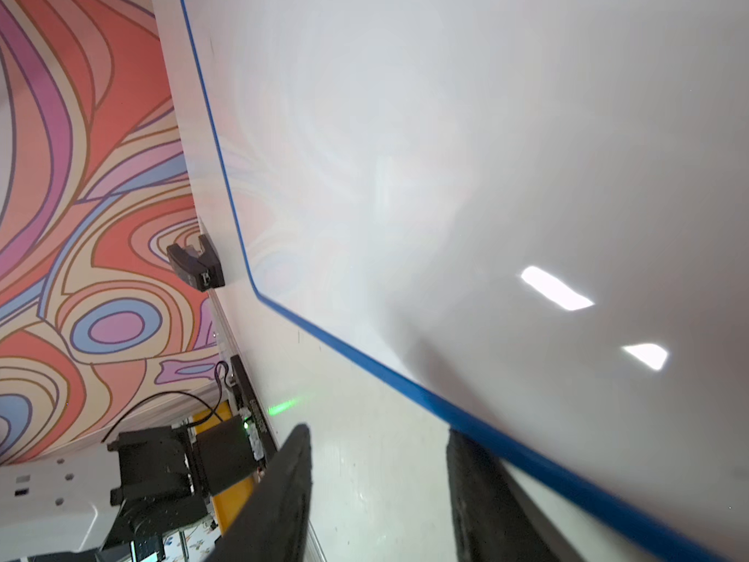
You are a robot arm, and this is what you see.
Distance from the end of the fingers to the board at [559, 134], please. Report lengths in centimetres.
about 8.0 cm

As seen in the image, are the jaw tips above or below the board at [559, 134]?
below

